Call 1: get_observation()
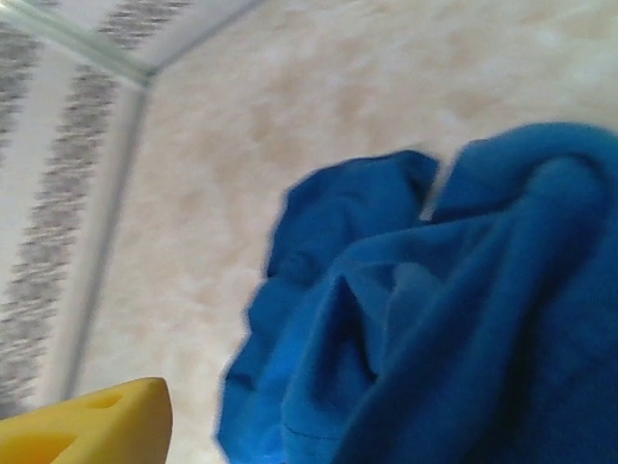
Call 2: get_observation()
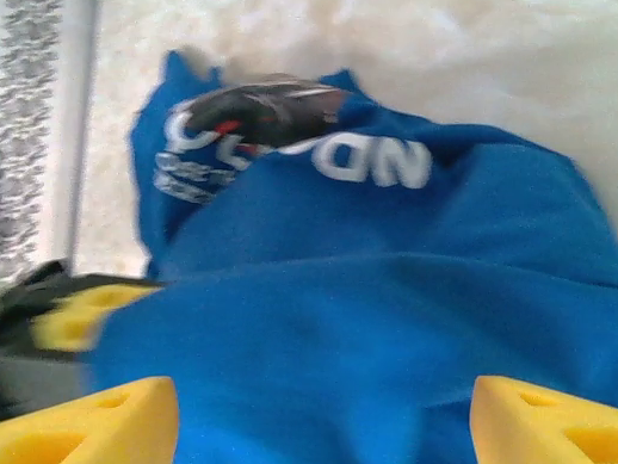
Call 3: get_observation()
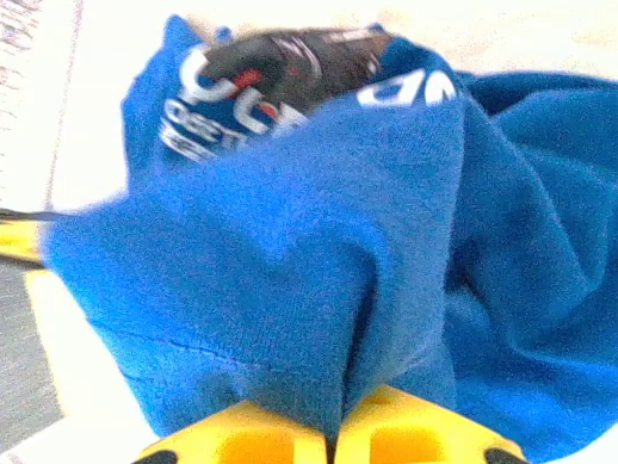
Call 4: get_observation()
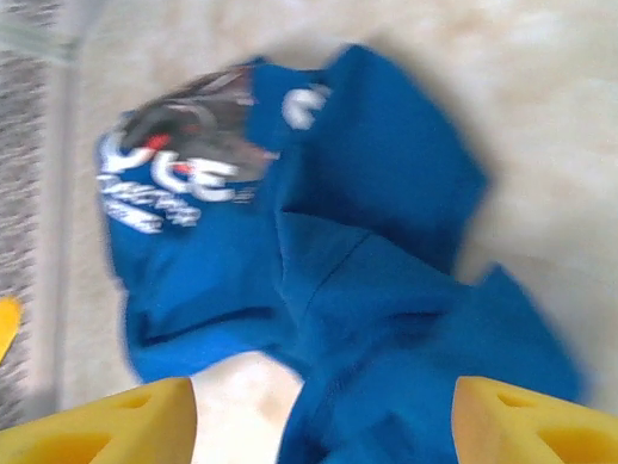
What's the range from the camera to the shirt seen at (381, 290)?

Roughly 193 millimetres

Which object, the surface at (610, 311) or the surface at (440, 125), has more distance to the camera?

The surface at (440, 125)

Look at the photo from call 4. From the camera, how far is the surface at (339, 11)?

Roughly 293 millimetres

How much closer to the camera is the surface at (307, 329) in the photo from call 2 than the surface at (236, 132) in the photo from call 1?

436 millimetres

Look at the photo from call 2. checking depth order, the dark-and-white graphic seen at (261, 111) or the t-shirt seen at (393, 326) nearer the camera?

The t-shirt

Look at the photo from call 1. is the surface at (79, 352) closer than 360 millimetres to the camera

No

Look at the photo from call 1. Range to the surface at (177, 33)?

Roughly 773 millimetres

